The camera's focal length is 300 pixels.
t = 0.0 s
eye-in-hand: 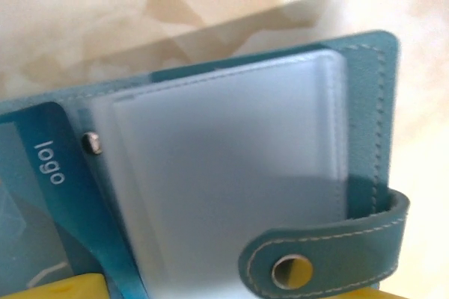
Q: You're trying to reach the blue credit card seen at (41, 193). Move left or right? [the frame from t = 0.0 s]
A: Left
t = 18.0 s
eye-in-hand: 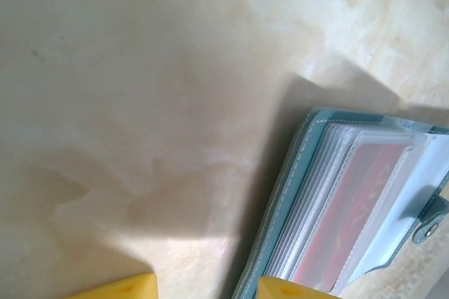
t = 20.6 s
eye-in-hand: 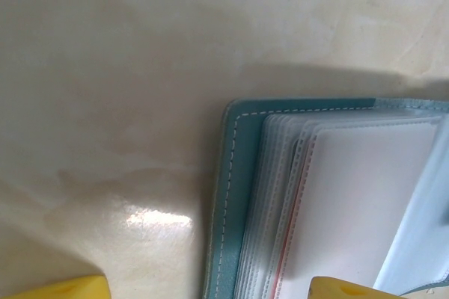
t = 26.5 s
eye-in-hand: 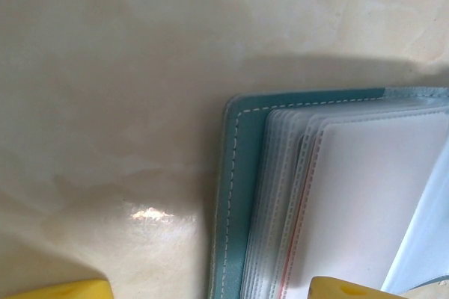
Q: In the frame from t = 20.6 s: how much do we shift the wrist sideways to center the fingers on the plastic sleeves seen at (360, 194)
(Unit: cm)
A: 4.7 cm right
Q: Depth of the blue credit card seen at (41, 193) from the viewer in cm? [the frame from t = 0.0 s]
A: 7.3 cm
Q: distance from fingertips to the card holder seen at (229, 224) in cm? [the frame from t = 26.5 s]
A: 2.5 cm
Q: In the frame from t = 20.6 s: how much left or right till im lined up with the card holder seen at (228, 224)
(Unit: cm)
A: 0.6 cm right
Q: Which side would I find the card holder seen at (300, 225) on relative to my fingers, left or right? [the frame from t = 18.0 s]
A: Right
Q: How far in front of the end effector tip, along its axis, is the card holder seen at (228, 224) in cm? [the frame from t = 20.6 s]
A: 0.6 cm
